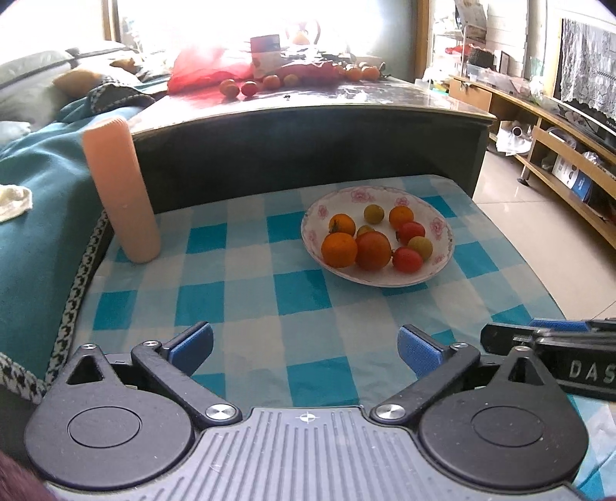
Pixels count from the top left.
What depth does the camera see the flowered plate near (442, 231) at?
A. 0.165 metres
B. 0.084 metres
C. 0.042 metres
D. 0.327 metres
D
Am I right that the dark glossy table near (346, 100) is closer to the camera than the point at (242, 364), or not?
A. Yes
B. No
B
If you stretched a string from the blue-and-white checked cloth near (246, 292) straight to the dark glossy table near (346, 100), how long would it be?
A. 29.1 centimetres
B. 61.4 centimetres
A
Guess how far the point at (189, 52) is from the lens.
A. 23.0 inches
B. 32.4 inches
A
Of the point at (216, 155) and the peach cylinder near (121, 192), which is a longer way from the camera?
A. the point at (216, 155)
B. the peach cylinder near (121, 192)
A
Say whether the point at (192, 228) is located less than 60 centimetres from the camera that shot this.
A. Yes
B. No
A
